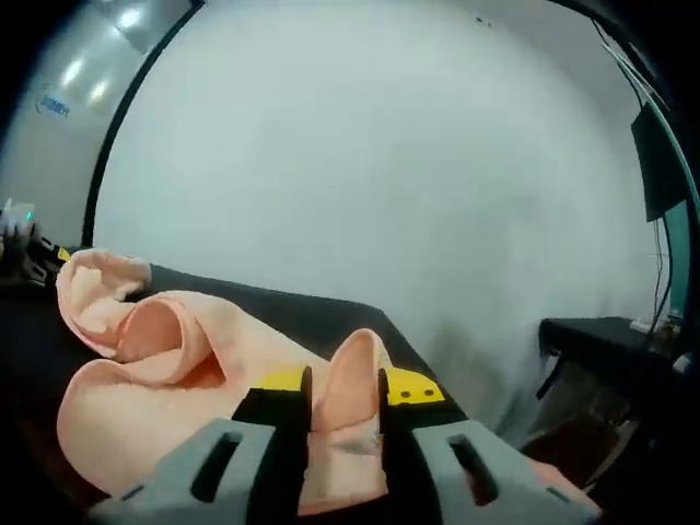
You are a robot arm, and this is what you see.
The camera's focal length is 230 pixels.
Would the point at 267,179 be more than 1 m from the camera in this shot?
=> no
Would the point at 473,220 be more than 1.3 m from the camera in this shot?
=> no
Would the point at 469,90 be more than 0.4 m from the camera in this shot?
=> yes
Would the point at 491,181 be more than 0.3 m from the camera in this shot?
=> yes
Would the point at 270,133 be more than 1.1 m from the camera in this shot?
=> no
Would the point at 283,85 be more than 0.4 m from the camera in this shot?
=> yes
